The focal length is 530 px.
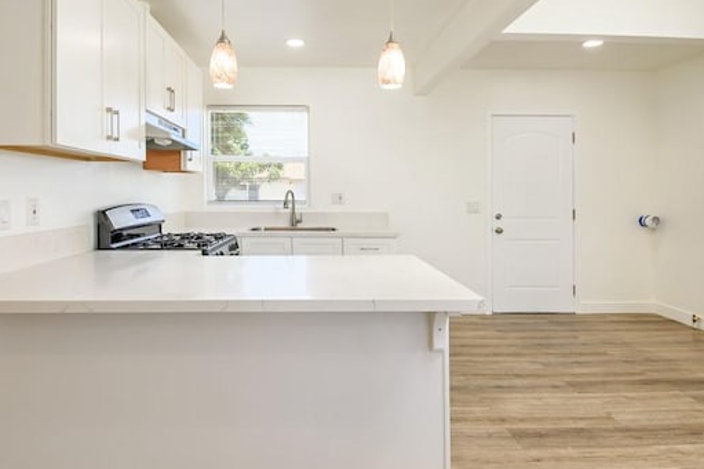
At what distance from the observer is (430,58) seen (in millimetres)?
4453

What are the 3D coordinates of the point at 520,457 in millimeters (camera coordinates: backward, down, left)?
(-2392, 996, -749)

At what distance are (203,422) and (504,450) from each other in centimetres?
140

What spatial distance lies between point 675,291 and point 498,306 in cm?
165

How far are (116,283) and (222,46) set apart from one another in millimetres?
1043

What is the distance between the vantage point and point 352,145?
5.16 meters

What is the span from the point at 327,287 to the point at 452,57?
267 cm

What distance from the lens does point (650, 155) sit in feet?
18.1

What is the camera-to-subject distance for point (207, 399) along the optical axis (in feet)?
6.09

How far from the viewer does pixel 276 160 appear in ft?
16.9

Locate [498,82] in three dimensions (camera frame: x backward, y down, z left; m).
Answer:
(-5.37, -1.51, -1.44)

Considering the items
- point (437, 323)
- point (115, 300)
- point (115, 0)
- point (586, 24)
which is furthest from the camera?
point (586, 24)

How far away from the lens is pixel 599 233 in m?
5.50

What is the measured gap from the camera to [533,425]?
9.00 ft

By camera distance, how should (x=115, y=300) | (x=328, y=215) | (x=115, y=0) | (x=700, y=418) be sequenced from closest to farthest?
(x=115, y=300)
(x=115, y=0)
(x=700, y=418)
(x=328, y=215)

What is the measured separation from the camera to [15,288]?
5.51 feet

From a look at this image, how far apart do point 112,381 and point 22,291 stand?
0.43m

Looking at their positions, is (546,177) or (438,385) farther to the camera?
(546,177)

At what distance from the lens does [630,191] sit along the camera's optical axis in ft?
18.1

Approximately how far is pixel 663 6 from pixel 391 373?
10.7 feet

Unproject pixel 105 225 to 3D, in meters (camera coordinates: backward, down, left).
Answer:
(-3.00, -0.05, 1.42)

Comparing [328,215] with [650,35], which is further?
[328,215]
